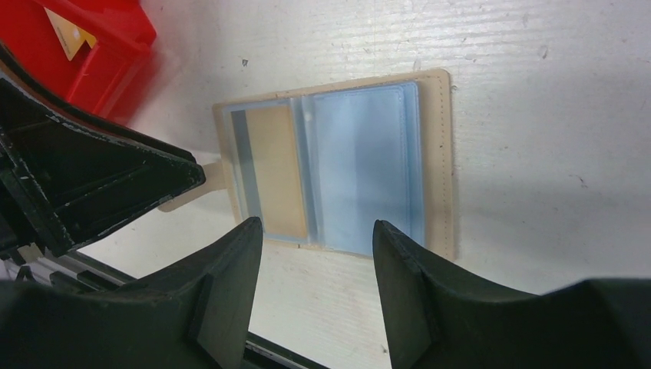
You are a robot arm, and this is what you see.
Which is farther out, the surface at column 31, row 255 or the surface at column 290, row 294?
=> the surface at column 290, row 294
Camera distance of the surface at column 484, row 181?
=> 165 mm
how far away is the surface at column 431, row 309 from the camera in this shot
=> 72 mm
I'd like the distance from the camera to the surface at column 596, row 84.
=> 134 mm
